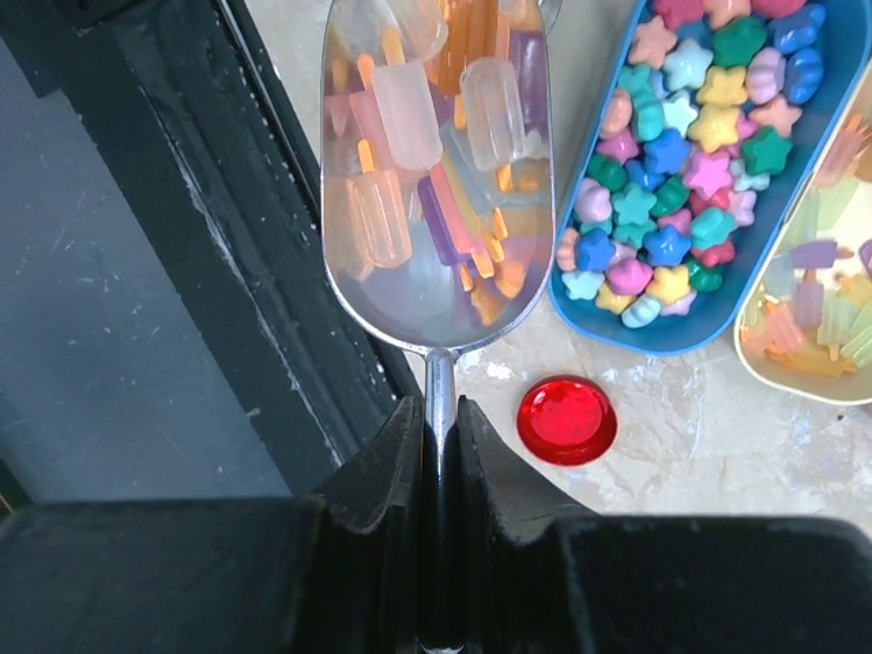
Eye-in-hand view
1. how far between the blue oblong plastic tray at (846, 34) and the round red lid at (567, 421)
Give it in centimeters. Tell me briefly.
~24.8 centimetres
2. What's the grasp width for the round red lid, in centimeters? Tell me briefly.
Best guess: 6.3 centimetres.
